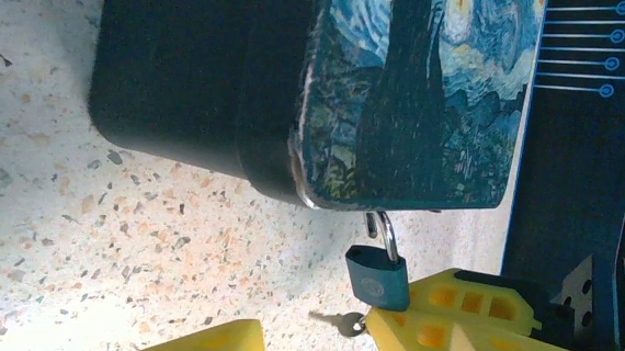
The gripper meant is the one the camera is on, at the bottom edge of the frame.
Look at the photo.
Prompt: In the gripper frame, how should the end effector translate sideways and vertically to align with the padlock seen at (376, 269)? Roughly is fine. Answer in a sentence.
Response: Aligning the claw with the padlock seen at (376, 269) in the end effector's frame takes 1 centimeter to the right and 3 centimeters down.

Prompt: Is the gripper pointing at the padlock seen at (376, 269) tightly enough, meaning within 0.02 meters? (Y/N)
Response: N

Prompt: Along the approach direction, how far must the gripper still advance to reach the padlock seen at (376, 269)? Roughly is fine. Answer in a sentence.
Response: The gripper's remaining advance to be level with the padlock seen at (376, 269) is 6 centimeters.

